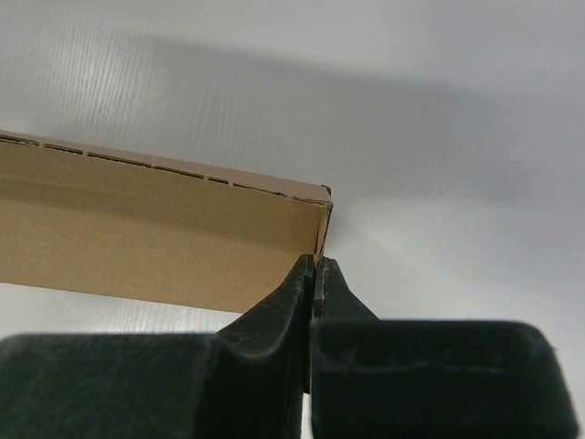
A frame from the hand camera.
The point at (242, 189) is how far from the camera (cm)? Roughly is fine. 18 centimetres
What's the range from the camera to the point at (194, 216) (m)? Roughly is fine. 0.18 metres
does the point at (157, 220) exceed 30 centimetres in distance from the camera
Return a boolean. False
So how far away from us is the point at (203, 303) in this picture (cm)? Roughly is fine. 19 centimetres
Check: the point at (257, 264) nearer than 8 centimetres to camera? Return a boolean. False
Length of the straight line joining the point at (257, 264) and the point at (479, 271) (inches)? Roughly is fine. 10 inches
